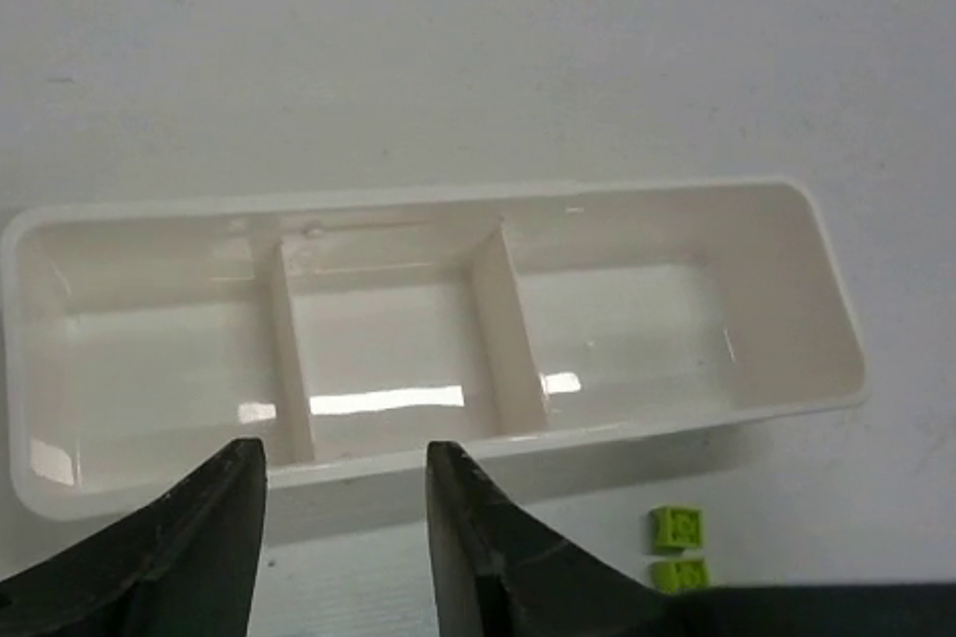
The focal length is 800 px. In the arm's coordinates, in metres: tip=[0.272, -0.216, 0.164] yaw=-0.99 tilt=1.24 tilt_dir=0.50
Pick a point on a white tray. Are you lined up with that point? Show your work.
White tray: pixel (352, 329)
Spot straight below the gripper: (273, 556)
Gap right in the image ≈ 0.028 m
Gap up in the image ≈ 0.090 m
Image right, in the arm's axes = (cos(yaw), sin(yaw)) = (cos(-0.99), sin(-0.99)) = (0.549, -0.836)
Image up, in the arm's axes = (-sin(yaw), cos(yaw)) = (0.836, 0.549)
Move = gap right × image right + gap up × image up = 0.028 × (0.549, -0.836) + 0.090 × (0.836, 0.549) = (0.091, 0.026) m
New position = tip + move = (0.272, -0.216) + (0.091, 0.026) = (0.363, -0.190) m
Distance to move = √(0.091² + 0.026²) = 0.095 m
Lined up (within 0.02 m)? 0.095 ≥ 0.02, so no
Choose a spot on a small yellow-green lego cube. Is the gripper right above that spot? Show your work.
Small yellow-green lego cube: pixel (664, 572)
Spot straight below the gripper: (273, 556)
Gap right in the image ≈ 0.157 m
Gap up in the image ≈ -0.004 m
Image right, in the arm's axes = (cos(yaw), sin(yaw)) = (cos(-0.99), sin(-0.99)) = (0.549, -0.836)
Image up, in the arm's axes = (-sin(yaw), cos(yaw)) = (0.836, 0.549)
Move = gap right × image right + gap up × image up = 0.157 × (0.549, -0.836) + (-0.004) × (0.836, 0.549) = (0.083, -0.133) m
New position = tip + move = (0.272, -0.216) + (0.083, -0.133) = (0.355, -0.349) m
Distance to move = √(0.083² + (-0.133)²) = 0.157 m
Lined up (within 0.02 m)? 0.157 ≥ 0.02, so no
